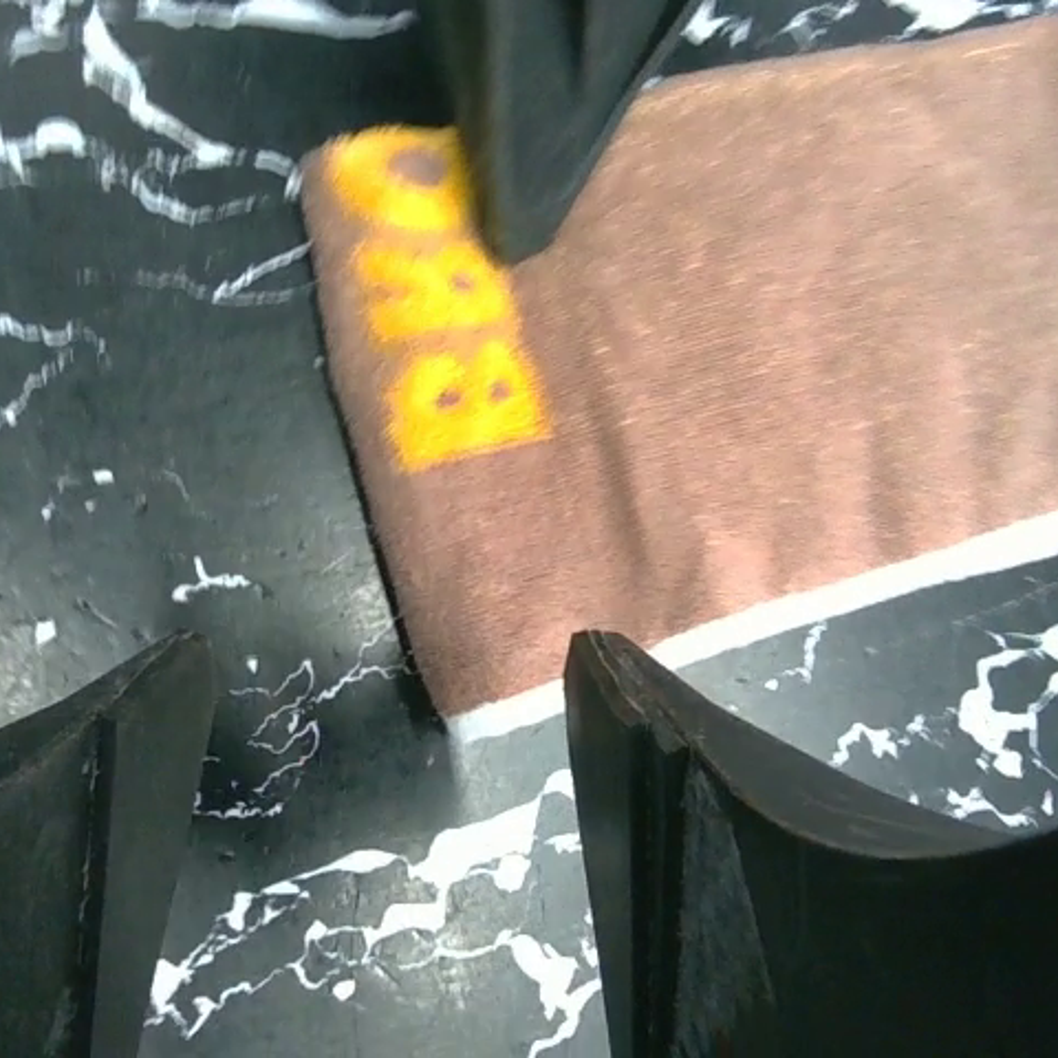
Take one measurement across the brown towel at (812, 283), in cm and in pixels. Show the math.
Real size ≈ 12.7 cm
Edge pixels: (762, 65), (885, 595)
Size in the image = √((885 - 762)² + (595 - 65)²) = 544 px
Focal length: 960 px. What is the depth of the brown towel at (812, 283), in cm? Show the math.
Depth = focal length × real size / size in the image = 960 × 12.7 / 544 = 22.4 cm
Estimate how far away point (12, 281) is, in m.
0.20
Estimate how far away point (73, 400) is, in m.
0.20
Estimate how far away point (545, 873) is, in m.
0.21
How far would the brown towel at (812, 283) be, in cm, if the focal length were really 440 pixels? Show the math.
Depth = focal length × real size / size in the image = 440 × 12.7 / 544 = 10.3 cm
